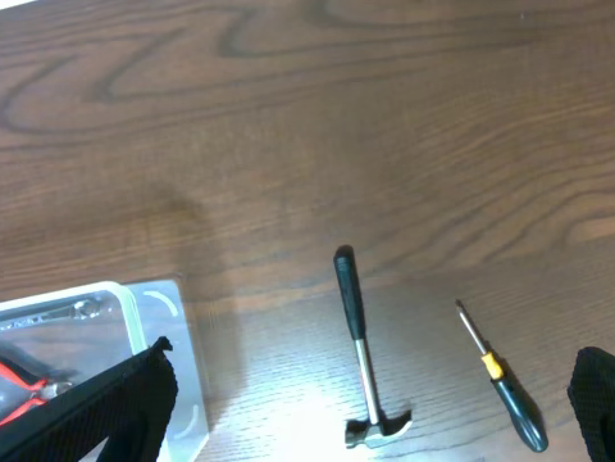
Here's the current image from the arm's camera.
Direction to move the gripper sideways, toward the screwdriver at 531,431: right.
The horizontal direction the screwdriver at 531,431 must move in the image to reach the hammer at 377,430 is left.
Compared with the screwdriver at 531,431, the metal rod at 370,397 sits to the left in the photo.
